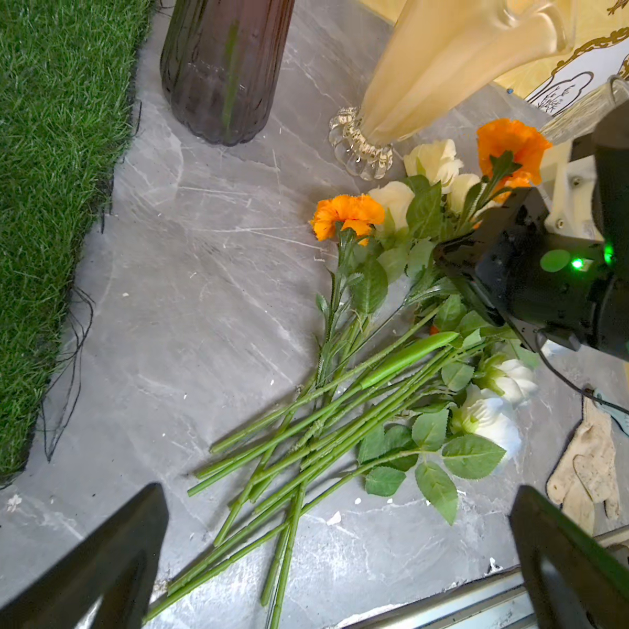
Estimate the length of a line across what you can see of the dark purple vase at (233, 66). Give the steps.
Physical span: about 9.7 cm
Endpoints: (162, 51), (277, 76)
Span in pixels = sqrt((277 - 162)^2 + (76 - 51)^2) = 118 px
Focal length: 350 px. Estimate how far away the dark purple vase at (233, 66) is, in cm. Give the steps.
Distance from the camera = focal length * physical span / span in pixels = 350 * 9.7 / 118 = 28.8 cm
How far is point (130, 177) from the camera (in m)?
0.305
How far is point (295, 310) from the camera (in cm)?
35.0
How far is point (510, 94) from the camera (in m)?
0.676
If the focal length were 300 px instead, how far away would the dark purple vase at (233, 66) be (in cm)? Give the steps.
Distance from the camera = focal length * physical span / span in pixels = 300 * 9.7 / 118 = 24.7 cm
